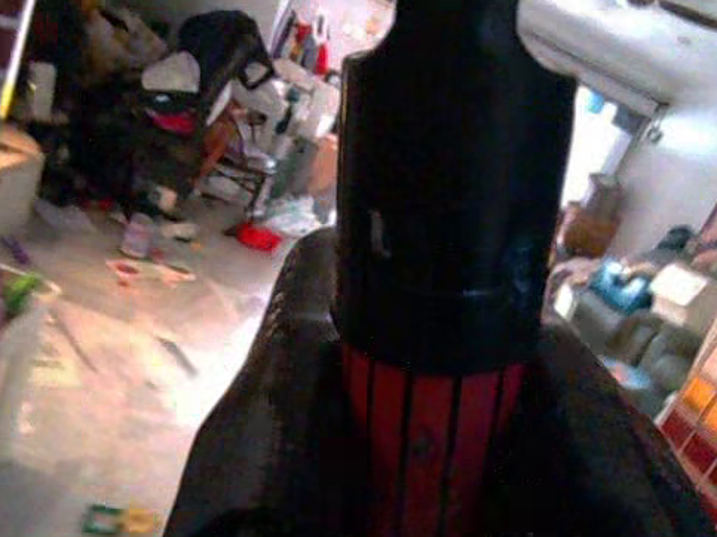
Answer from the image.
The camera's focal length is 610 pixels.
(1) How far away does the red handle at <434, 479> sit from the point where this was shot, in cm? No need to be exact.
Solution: Approximately 7 cm.
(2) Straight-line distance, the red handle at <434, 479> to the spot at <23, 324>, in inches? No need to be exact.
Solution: Around 43 in.
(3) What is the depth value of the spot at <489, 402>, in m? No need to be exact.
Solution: Roughly 0.06 m from the viewpoint.
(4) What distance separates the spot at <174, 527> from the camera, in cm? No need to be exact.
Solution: Looks like 6 cm.
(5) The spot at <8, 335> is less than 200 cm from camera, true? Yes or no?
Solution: yes
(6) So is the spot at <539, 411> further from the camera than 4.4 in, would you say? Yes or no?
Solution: no
